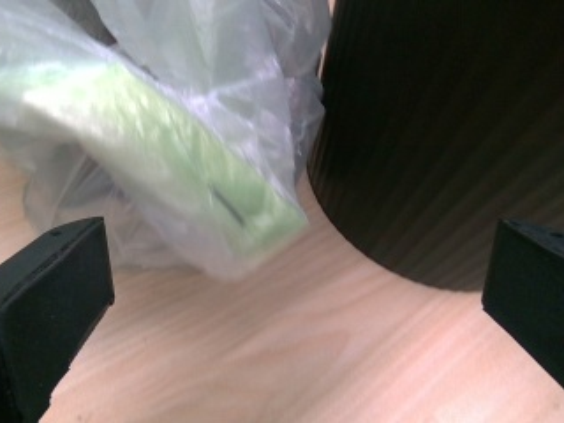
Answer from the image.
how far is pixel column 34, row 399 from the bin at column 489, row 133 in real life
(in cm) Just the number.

15

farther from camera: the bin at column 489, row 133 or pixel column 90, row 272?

bin at column 489, row 133

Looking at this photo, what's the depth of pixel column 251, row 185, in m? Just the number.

0.14

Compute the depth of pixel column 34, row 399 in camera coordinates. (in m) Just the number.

0.06

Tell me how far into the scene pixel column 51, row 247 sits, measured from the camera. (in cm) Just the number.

7

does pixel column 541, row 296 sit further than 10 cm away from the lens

no

